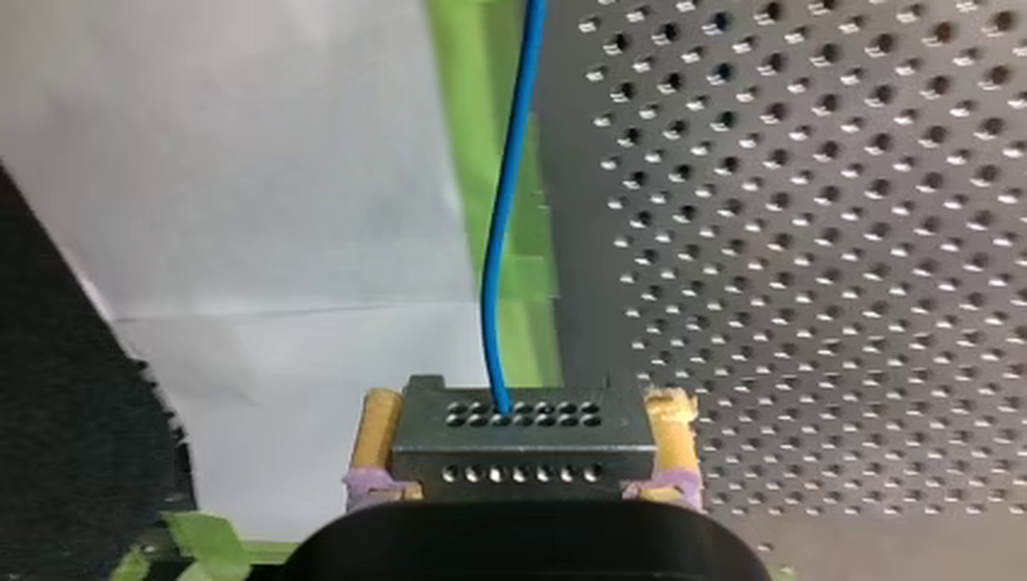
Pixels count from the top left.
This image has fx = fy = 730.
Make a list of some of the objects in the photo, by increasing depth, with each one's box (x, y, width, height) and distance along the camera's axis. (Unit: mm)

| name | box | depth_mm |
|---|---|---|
| green tape | [429, 0, 133, 387] | 319 |
| perforated metal plate | [540, 0, 487, 516] | 330 |
| white paper sheet | [0, 0, 484, 540] | 403 |
| black fabric | [0, 169, 172, 412] | 486 |
| green tape | [242, 542, 56, 22] | 568 |
| green tape | [165, 513, 84, 68] | 572 |

